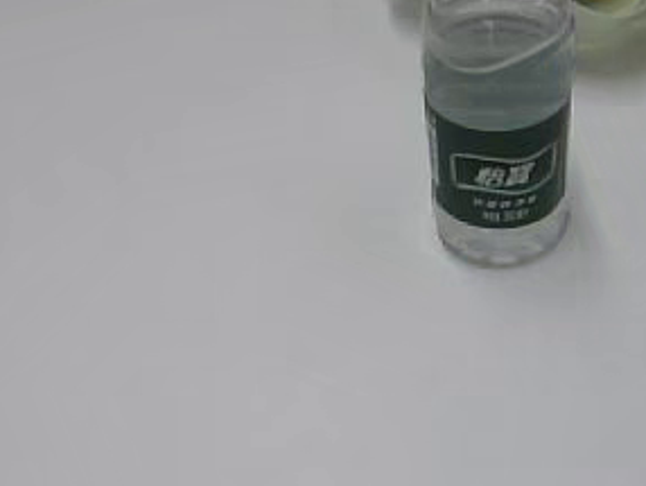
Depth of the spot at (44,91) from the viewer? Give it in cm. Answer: 61.0 centimetres or so.
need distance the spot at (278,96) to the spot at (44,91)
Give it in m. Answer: Straight line: 0.126 metres.
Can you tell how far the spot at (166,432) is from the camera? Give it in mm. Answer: That's 437 millimetres.
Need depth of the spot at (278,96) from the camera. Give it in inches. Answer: It's about 22.9 inches away.
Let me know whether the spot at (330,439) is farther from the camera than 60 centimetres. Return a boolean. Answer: False
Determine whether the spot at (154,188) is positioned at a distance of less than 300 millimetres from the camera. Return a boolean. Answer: False
